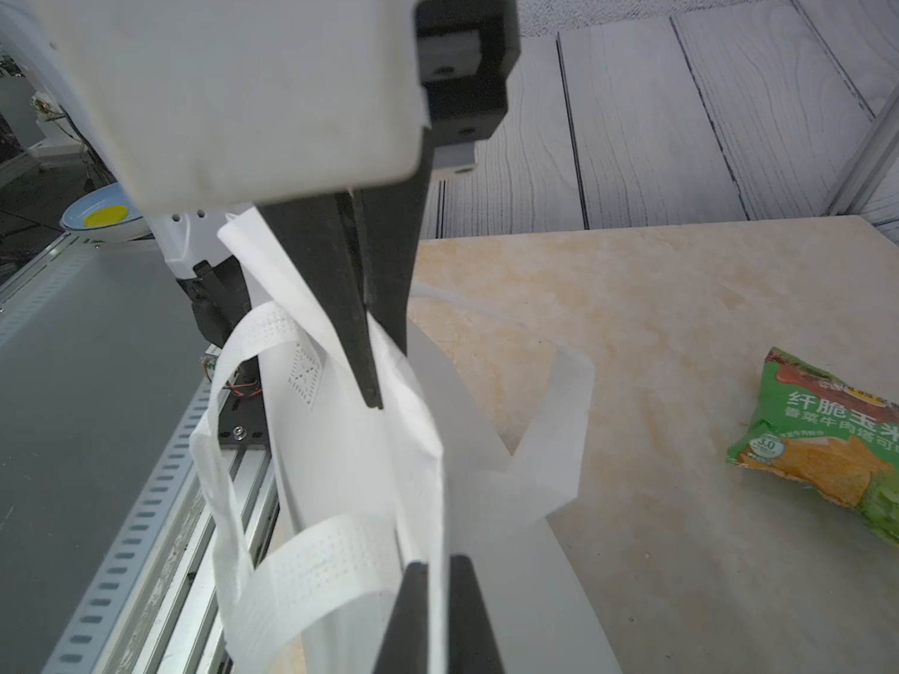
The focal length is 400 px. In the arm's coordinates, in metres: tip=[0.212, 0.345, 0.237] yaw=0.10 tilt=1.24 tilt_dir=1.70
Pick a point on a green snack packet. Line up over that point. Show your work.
Green snack packet: at (847, 456)
Going straight down, the gripper lands at: (429, 570)
Gap right in the image ≈ 0.286 m
Gap up in the image ≈ 0.120 m
Image right, in the arm's axes = (cos(yaw), sin(yaw)) = (cos(0.10), sin(0.10)) = (0.995, 0.100)
Image up, in the arm's axes = (-sin(yaw), cos(yaw)) = (-0.100, 0.995)
Move = gap right · image right + gap up · image up = 0.286 · (0.995, 0.100) + 0.120 · (-0.100, 0.995) = (0.273, 0.148) m
Target = tip + move = (0.212, 0.345) + (0.273, 0.148) = (0.485, 0.493) m
Length of the move = √(0.273² + 0.148²) = 0.311 m
Lined up to begin with (within 0.02 m)? 0.311 ≥ 0.02, so no
